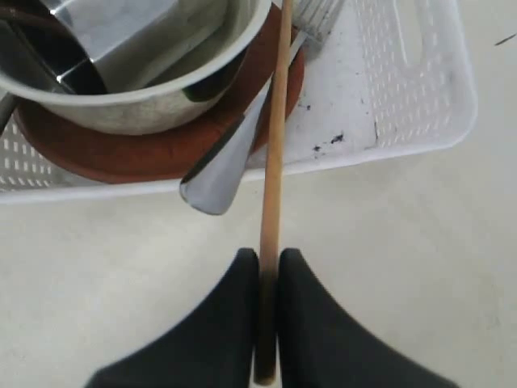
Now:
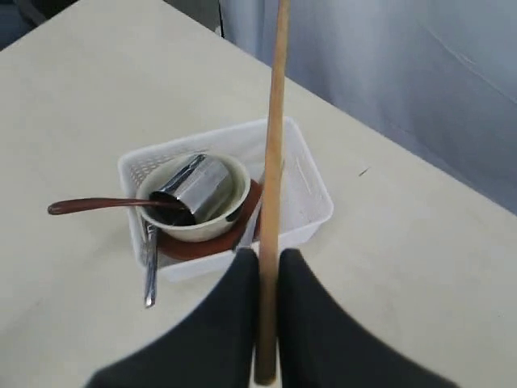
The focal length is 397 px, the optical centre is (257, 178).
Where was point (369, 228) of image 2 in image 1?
[498, 163]
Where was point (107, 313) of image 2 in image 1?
out of view
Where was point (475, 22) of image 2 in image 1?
out of view
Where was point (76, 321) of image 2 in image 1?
out of view
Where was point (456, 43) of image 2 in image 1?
out of view
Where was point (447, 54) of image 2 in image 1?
out of view
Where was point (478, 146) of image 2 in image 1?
out of view
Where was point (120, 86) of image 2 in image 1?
out of view
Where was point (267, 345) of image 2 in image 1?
on the gripper
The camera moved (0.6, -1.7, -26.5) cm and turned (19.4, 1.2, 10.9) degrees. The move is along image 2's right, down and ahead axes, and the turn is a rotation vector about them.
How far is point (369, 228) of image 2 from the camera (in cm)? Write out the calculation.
In image 1: (498, 163)
Lens distortion: small
With the camera's turn undone = (498, 163) rotated by (-19.4, -1.2, -10.9) degrees = (498, 253)
Disparity in x = 498 - 369 = 129 px
Pixels from centre = 498 - 257 = 241 px
Depth = (focal length × move right - pixels from centre × move ahead) / disparity = (397 × 0.6 - 241 × (-26.5)) / 129 = (238.2 - (-6386.5)) / 129 = 6624.7 / 129 = 51.4 cm
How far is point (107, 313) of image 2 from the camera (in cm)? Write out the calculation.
In image 1: out of view, so can't triangulate
Depth by eye ≈ 46.4 cm
